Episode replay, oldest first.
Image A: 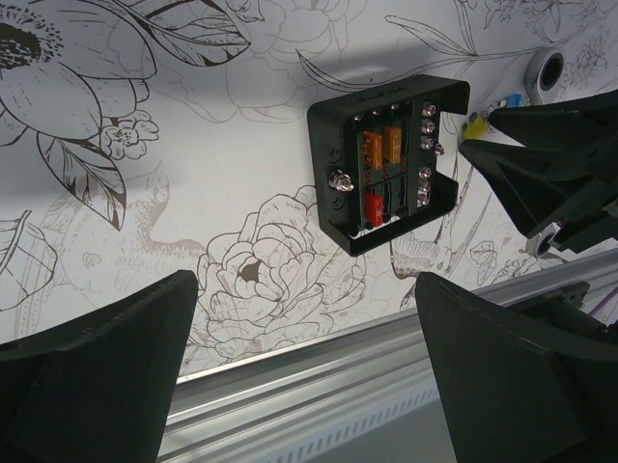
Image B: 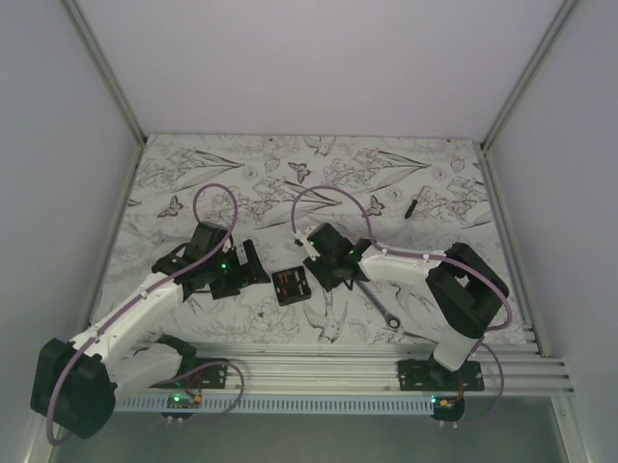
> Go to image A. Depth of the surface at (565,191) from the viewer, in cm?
approximately 20.7 cm
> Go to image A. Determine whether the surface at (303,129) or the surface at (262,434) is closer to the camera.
the surface at (303,129)
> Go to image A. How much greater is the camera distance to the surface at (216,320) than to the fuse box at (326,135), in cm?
approximately 4.4 cm
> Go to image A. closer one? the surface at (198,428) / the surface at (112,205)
the surface at (112,205)
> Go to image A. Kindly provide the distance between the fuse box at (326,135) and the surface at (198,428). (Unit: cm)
approximately 22.7 cm
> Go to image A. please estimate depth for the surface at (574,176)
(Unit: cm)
approximately 18.2 cm
